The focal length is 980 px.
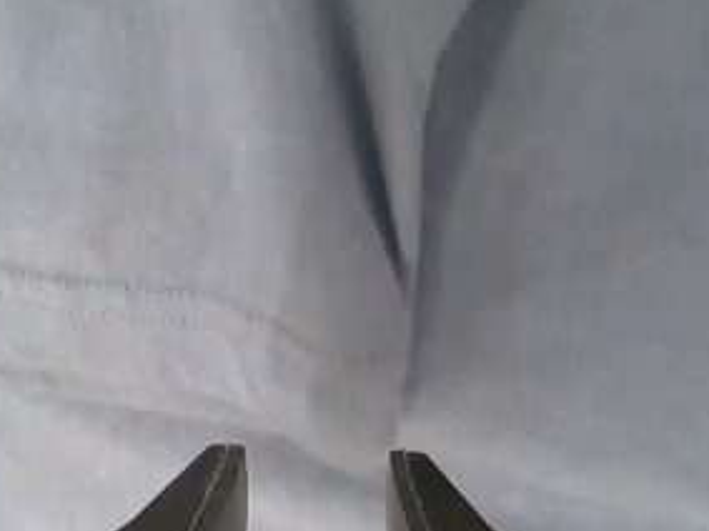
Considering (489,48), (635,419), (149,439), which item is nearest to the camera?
(489,48)

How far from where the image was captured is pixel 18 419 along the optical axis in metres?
0.203

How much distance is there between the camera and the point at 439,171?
152 millimetres

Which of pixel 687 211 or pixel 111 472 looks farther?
pixel 111 472

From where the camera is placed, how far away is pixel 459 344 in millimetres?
166

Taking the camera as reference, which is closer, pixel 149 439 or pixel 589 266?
pixel 589 266

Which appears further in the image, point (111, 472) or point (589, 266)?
point (111, 472)

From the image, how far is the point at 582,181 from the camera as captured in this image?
147 millimetres

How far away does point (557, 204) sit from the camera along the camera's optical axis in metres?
0.149

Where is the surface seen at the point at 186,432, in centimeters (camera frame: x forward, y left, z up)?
(19.2, 3.3, -3.3)

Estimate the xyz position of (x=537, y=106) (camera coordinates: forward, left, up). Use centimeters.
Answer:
(14.4, -2.6, 2.3)

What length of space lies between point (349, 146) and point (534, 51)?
0.103ft

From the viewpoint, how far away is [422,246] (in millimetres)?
159

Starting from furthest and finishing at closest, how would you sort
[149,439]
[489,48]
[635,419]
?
[149,439] > [635,419] > [489,48]

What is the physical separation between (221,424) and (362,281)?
0.151 feet

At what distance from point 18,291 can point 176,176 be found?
45 mm

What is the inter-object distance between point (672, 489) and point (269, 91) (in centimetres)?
9.6

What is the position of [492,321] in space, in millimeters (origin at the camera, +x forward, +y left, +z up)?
(162, -23, -9)

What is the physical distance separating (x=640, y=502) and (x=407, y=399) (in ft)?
0.147

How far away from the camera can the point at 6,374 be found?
19.7cm

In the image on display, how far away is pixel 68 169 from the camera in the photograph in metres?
0.170

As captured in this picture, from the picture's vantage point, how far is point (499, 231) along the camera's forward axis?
0.154 m

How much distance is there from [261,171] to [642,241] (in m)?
0.060
